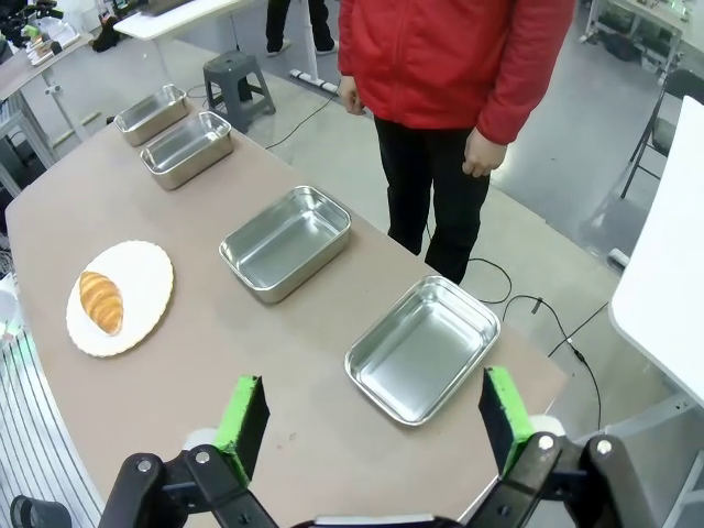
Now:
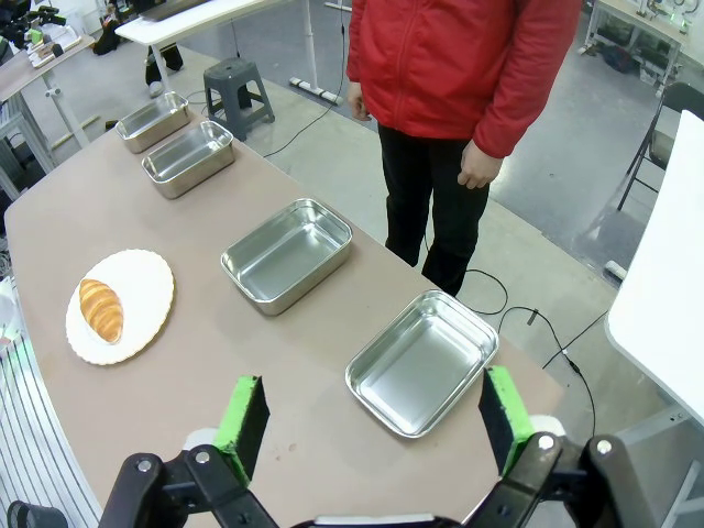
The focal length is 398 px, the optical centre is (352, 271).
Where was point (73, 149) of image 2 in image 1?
[74, 145]
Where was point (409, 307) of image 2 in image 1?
[409, 293]
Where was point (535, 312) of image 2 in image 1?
[539, 301]
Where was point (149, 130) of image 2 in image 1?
[147, 122]
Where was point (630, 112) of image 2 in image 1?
[632, 99]
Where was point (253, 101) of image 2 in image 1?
[254, 94]
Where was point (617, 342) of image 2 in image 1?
[623, 330]
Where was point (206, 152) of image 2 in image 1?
[204, 142]
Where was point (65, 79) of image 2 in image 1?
[65, 76]
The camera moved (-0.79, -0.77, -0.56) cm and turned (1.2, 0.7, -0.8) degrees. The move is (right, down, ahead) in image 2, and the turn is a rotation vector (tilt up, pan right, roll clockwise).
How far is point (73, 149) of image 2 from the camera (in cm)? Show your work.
Same point in image 1: (74, 145)
Lens distortion: too large to triangulate
Estimated depth ~ 234.7 cm
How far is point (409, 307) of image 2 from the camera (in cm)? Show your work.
Same point in image 1: (409, 293)
Lens distortion: small
Corrected for the turn = (409, 293) rotated by (-1.2, -0.7, 0.8) degrees = (404, 302)
Disparity in x = 404 - 409 = -5 px, too small to triangulate
Estimated depth ~ 51.5 cm
